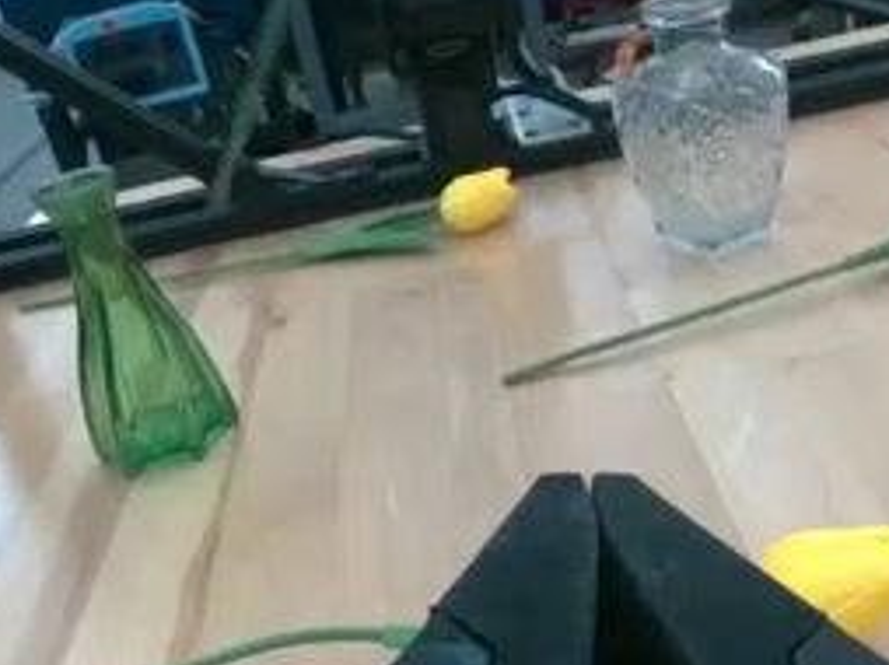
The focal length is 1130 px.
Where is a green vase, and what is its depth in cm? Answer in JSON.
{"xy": [152, 386], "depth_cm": 49.5}
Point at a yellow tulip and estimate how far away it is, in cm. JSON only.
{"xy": [852, 572], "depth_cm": 30.4}
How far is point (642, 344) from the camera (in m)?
0.515
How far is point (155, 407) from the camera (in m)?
0.497
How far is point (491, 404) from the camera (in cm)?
49.2
